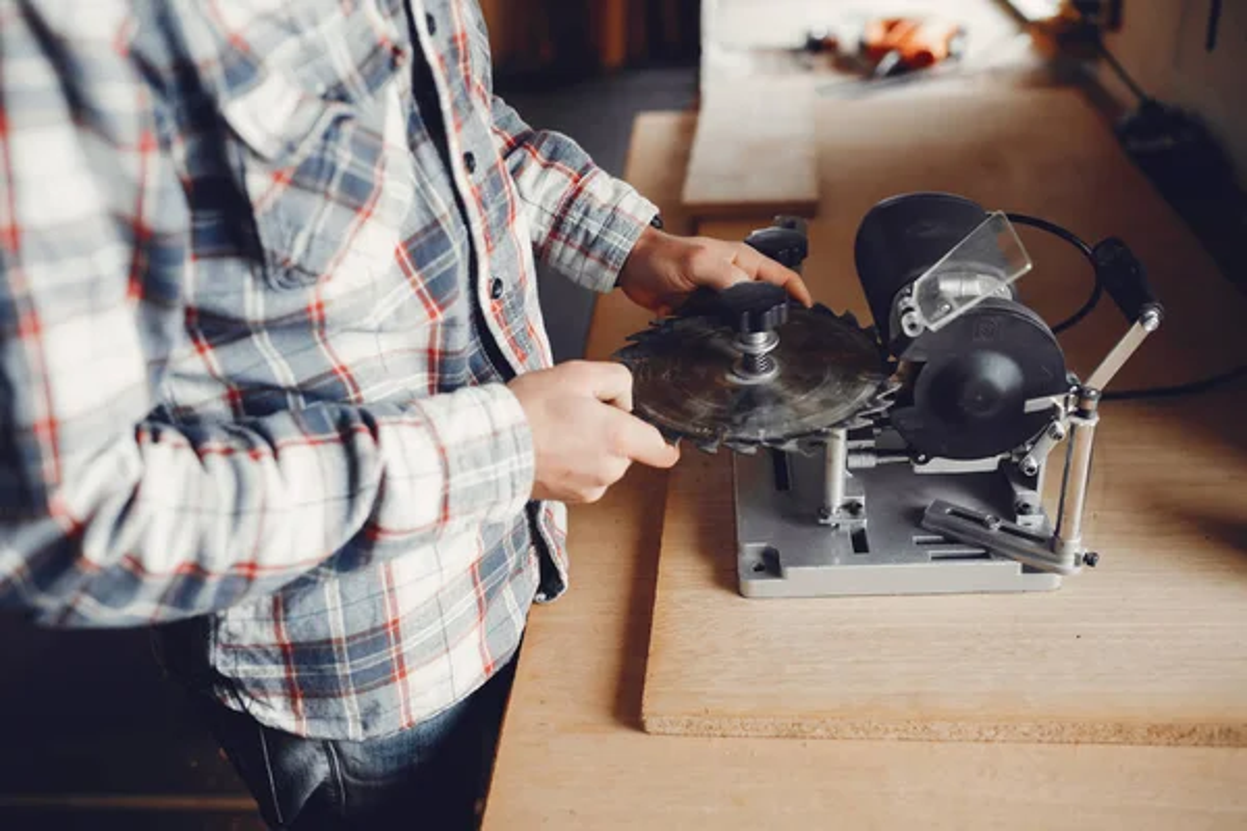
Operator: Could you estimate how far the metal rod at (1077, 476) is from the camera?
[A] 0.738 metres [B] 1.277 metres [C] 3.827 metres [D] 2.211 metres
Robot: B
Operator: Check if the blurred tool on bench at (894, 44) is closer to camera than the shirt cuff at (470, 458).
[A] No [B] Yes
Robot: A
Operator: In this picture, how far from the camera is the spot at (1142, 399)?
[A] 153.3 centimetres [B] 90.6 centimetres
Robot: A
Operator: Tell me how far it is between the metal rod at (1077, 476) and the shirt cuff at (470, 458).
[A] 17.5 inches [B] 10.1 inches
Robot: A
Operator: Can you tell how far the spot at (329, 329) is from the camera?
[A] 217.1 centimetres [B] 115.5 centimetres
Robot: B
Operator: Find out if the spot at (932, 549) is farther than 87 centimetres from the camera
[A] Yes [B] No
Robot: A
